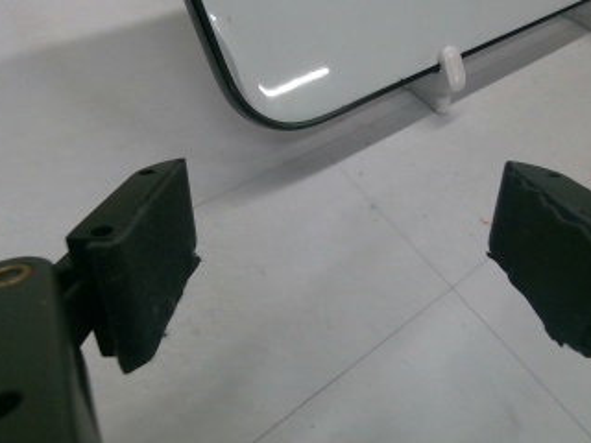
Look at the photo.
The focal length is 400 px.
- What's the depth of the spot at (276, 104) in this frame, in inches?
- The spot at (276, 104) sits about 6.5 inches away.
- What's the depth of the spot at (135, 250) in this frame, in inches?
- The spot at (135, 250) sits about 3.0 inches away.
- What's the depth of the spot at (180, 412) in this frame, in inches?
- The spot at (180, 412) sits about 5.3 inches away.
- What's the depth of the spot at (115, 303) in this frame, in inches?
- The spot at (115, 303) sits about 2.9 inches away.
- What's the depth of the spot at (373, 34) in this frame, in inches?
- The spot at (373, 34) sits about 7.1 inches away.
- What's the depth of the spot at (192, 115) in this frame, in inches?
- The spot at (192, 115) sits about 8.4 inches away.
